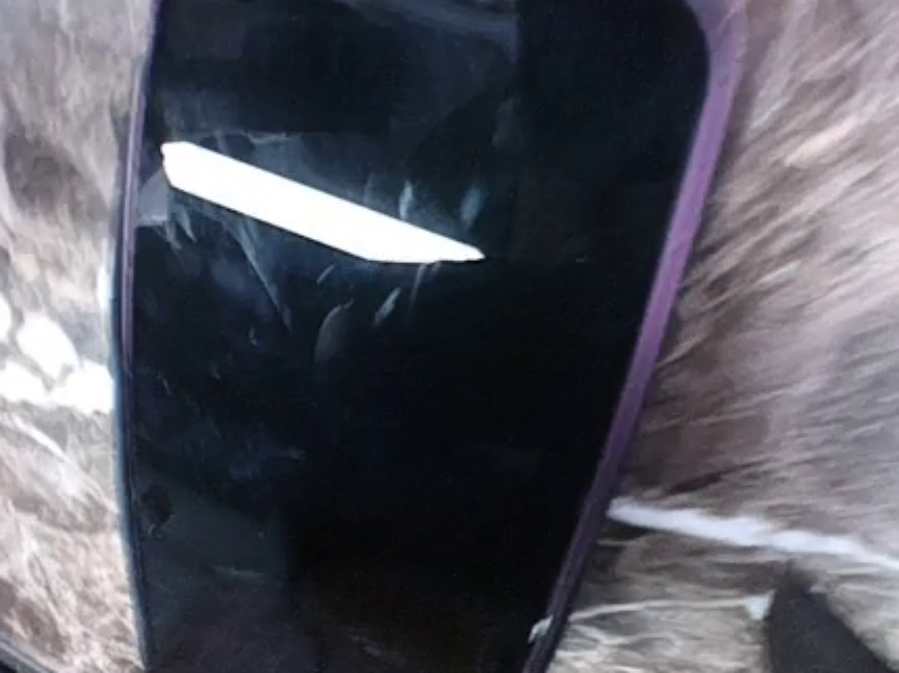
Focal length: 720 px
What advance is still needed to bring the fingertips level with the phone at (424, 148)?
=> 0.027 m
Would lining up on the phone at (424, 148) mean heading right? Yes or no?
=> No
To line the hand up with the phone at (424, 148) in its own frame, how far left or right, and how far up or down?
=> Left 0.012 m and up 0.060 m
